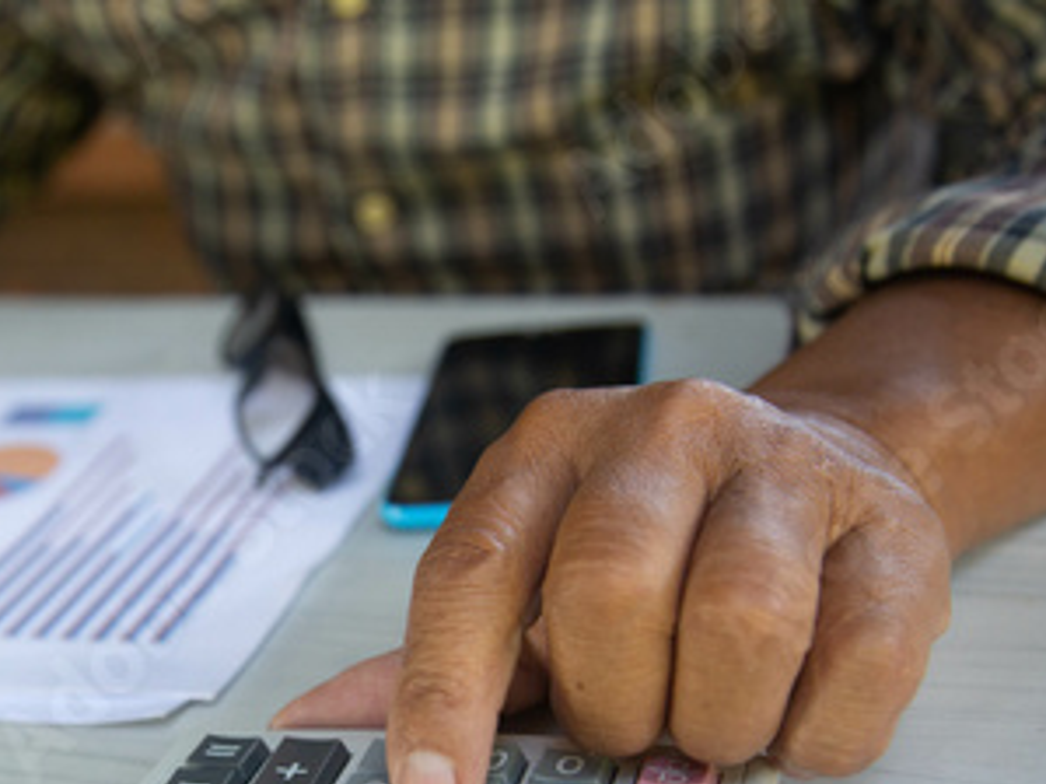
1. does point (736,225) sit closer to the lens than the black eyeglasses does
Nope
2. Can you tell me whether point (722,176) or the black smartphone is closer to the camera?
The black smartphone is nearer.
3. How far does point (732,509) lie from the point of view of this shot?
59.3 cm.
4. What distance separates point (641,435) from the camera?
Around 61.3 cm.
5. how far away is the black eyeglasses near (285,393) from the black smartphone near (495,404)
I'd say 9.4 cm.
